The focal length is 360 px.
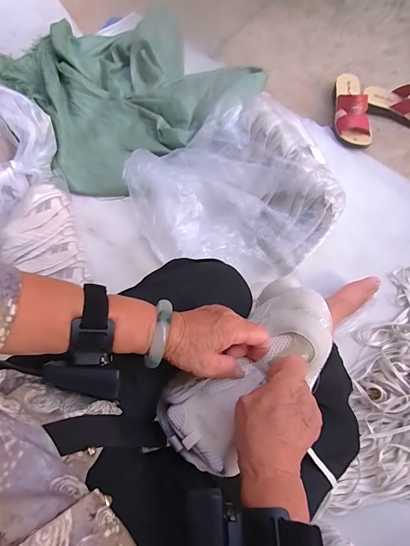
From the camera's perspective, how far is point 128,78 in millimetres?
1070

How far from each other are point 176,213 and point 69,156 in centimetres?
44.6

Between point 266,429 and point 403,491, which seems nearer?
point 266,429

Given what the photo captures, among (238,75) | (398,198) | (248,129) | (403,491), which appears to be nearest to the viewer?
(403,491)

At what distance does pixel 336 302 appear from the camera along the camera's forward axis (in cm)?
76.6

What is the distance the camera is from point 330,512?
2.183 feet

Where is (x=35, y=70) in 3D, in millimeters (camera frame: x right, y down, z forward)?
(-484, -570, 1033)

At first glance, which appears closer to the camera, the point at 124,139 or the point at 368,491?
the point at 368,491

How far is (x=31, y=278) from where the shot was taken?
11.22 inches

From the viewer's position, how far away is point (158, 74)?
3.438 ft

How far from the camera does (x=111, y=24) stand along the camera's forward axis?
117.5 centimetres

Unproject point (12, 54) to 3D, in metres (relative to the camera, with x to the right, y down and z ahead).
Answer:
(-0.603, -0.677, 1.136)

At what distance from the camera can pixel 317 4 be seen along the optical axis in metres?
1.225

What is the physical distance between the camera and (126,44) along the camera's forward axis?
107.6cm

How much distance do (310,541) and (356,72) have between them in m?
1.214

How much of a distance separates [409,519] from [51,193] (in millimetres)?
1032

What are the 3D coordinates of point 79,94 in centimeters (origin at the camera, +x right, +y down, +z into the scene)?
(-36.0, -50.5, 103.9)

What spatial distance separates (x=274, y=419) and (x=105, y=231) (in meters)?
0.740

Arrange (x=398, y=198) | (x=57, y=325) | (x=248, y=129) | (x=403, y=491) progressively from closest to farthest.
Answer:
(x=57, y=325) < (x=403, y=491) < (x=248, y=129) < (x=398, y=198)

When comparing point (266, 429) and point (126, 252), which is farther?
point (126, 252)

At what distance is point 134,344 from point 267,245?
1.633 feet

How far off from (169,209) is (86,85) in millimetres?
575

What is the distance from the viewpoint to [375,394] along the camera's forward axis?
2.419ft
